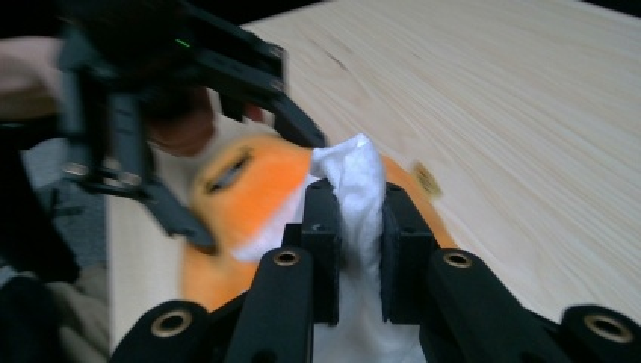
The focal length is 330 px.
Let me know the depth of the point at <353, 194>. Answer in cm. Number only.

8.8

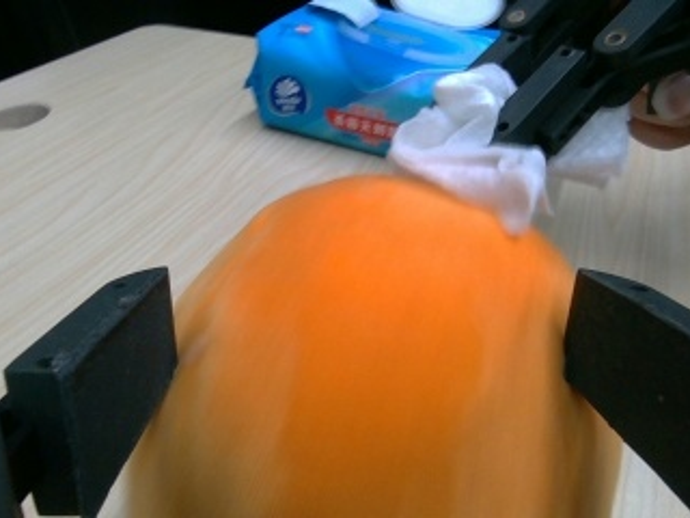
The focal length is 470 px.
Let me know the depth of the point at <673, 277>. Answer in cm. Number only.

24.3

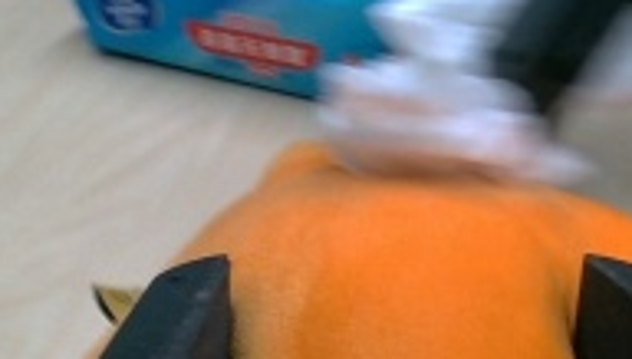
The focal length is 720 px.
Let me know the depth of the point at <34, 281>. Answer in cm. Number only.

23.4

